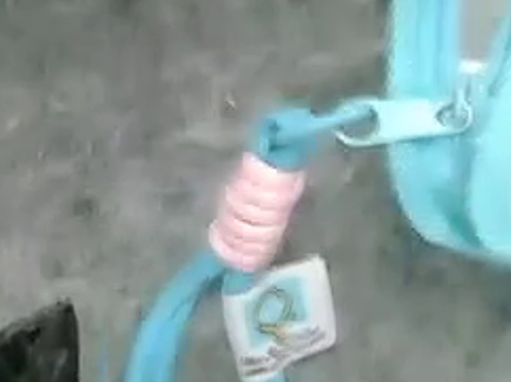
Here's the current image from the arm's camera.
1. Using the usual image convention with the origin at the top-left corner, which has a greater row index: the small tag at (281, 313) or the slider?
The small tag
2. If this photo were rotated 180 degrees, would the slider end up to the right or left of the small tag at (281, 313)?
Left
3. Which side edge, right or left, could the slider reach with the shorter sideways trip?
Right
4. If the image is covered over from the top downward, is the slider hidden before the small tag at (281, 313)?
Yes
